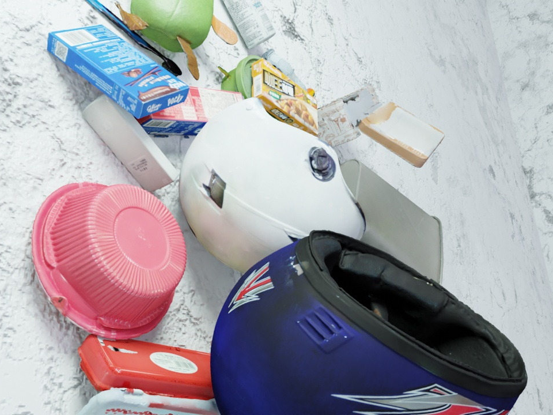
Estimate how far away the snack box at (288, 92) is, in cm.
88.9
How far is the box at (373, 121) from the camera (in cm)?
99.8
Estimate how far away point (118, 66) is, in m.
0.628
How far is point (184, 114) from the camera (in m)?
0.733
